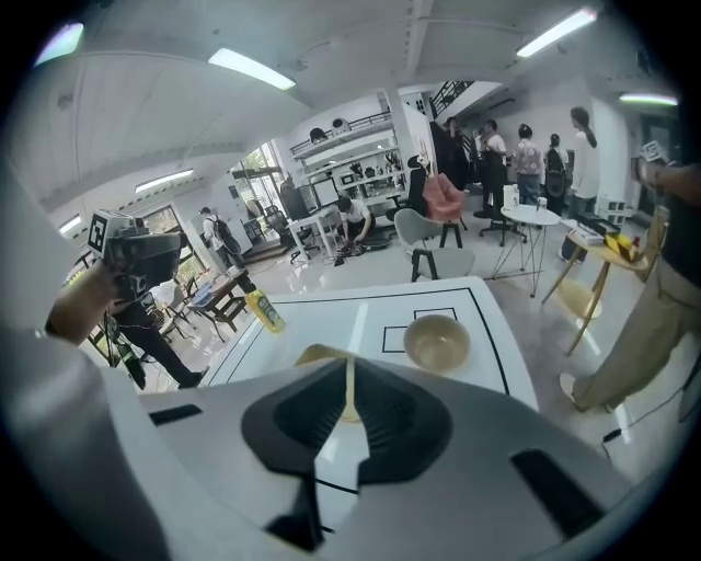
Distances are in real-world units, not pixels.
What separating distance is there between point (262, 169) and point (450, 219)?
711.8 cm

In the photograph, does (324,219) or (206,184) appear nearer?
(324,219)

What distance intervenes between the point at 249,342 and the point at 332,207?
273.6 centimetres

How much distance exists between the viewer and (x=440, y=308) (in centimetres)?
37.0

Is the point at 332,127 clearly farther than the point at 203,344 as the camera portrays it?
Yes

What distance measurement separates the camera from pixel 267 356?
15.81 inches

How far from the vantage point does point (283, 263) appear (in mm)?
3348

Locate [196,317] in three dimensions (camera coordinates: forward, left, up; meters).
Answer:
(2.738, 3.246, -0.818)

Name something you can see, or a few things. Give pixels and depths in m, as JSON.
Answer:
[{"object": "container", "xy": [318, 354], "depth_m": 0.333}]

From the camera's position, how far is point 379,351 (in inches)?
13.16

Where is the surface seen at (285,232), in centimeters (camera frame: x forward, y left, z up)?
(287.7, 117.6, 84.6)

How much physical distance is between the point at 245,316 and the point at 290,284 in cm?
81.9

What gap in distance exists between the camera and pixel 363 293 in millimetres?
507

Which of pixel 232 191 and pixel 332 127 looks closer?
pixel 332 127

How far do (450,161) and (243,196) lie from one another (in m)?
7.134

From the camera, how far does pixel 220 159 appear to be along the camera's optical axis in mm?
2905

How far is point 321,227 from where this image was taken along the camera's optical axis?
2405 millimetres

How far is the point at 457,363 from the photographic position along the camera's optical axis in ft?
0.777
